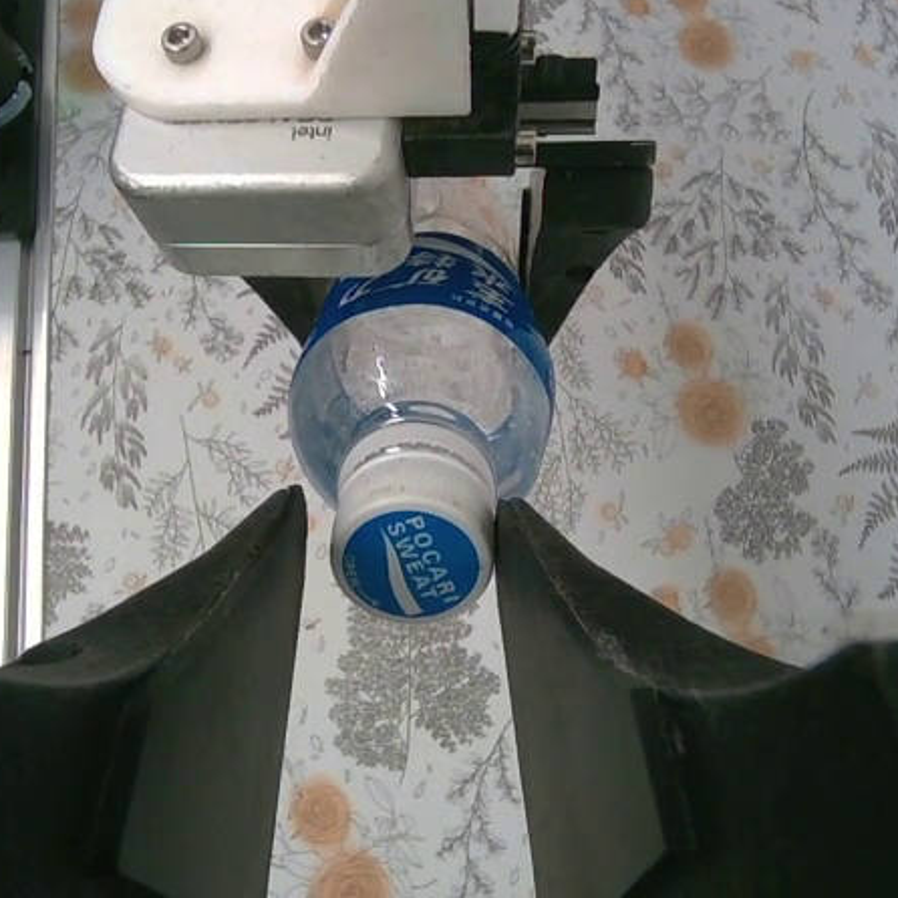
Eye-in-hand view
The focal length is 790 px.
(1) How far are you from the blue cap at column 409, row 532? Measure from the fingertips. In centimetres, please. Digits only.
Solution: 1.2
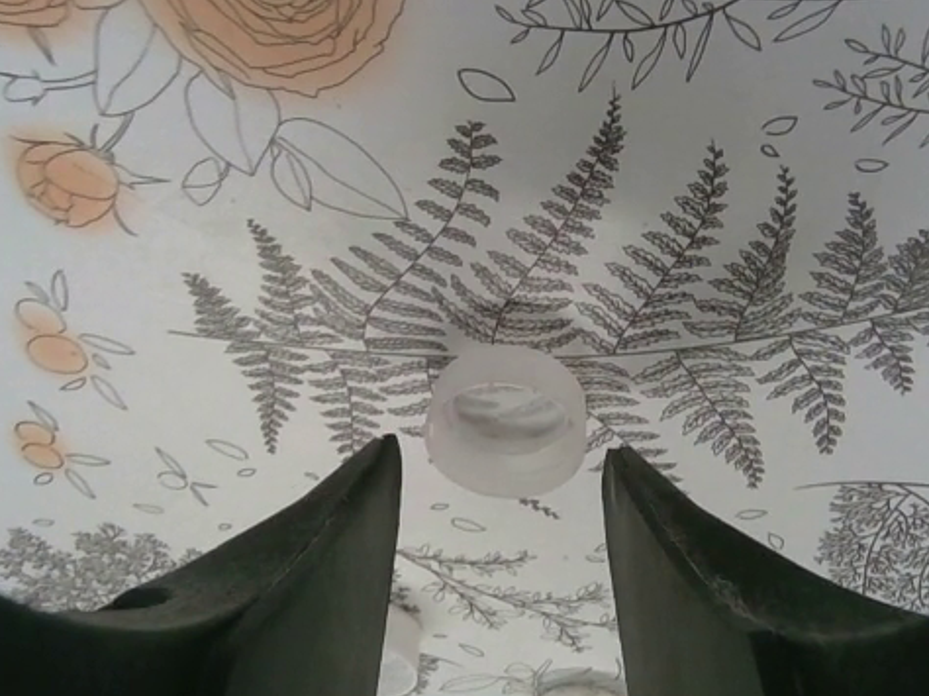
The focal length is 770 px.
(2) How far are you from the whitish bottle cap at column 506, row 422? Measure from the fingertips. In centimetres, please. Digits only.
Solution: 1.1
